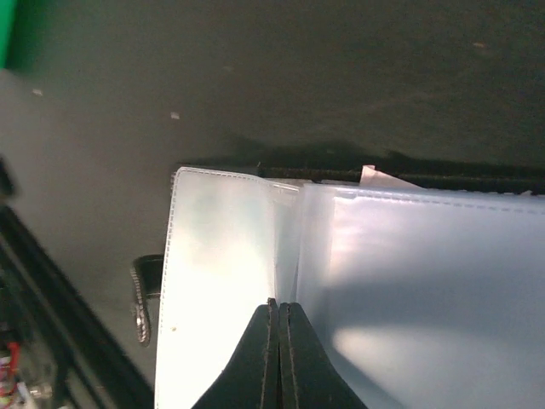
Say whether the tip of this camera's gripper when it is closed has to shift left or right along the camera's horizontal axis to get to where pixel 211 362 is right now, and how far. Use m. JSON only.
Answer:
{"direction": "left", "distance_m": 0.024}

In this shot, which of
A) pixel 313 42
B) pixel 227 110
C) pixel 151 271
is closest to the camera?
pixel 313 42

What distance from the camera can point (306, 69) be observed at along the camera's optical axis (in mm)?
105

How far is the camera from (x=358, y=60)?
0.312 feet

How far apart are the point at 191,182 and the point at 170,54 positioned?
0.061 m

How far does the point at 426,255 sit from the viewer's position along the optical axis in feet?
0.259

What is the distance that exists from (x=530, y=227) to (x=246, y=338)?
0.210 ft

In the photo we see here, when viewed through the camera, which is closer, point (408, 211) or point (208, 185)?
point (408, 211)

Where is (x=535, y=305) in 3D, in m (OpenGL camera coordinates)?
(0.054, -0.020, -0.067)

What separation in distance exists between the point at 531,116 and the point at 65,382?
30.5 cm

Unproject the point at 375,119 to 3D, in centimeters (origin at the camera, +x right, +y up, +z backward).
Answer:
(3.0, 2.4, -9.4)

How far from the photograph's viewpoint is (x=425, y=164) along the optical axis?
87 mm

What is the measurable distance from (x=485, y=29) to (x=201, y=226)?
10.0 cm

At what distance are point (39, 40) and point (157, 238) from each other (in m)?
0.178

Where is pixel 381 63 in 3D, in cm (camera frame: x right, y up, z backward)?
(3.1, 3.9, -9.1)

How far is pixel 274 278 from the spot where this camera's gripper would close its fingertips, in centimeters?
1.3

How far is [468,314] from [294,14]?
9.9 centimetres

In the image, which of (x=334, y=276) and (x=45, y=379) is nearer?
(x=334, y=276)

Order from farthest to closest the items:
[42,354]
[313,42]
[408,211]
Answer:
[42,354]
[313,42]
[408,211]

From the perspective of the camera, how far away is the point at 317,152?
0.106 meters

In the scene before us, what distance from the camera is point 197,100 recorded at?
0.450 ft

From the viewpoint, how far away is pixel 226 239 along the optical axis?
11.4cm

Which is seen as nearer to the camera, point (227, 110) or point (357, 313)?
point (357, 313)

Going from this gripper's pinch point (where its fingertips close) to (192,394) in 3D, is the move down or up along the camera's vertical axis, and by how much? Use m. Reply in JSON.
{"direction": "down", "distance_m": 0.043}

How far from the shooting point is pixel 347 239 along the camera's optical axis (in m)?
0.090

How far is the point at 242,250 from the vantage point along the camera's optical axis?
4.33 inches

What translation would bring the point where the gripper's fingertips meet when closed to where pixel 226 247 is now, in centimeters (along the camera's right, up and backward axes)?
(-1.7, 1.9, -1.9)
